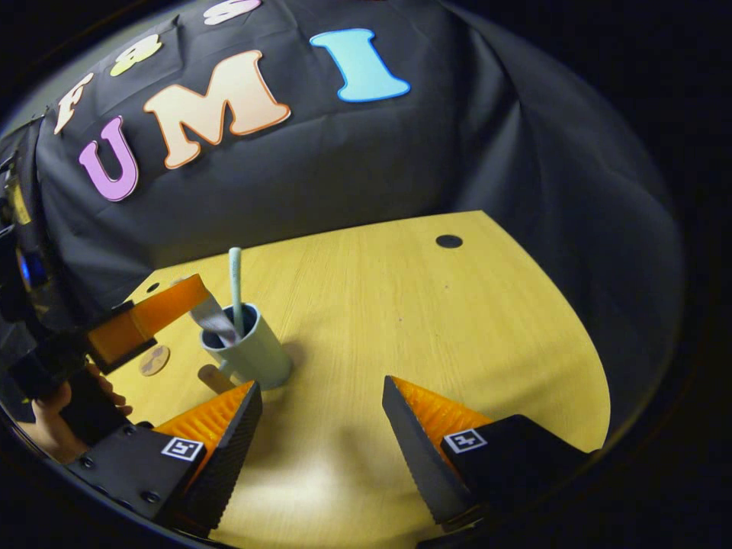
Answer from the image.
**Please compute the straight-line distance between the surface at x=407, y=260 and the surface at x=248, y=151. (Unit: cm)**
roughly 46.0 centimetres

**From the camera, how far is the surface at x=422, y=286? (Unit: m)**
roughly 0.379 metres

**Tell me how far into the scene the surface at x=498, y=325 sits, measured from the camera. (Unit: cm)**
roughly 28.1 centimetres

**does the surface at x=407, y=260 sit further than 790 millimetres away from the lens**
no

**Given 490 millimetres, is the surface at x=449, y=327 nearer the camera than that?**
yes

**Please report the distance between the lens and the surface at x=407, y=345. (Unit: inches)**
roughly 11.3 inches

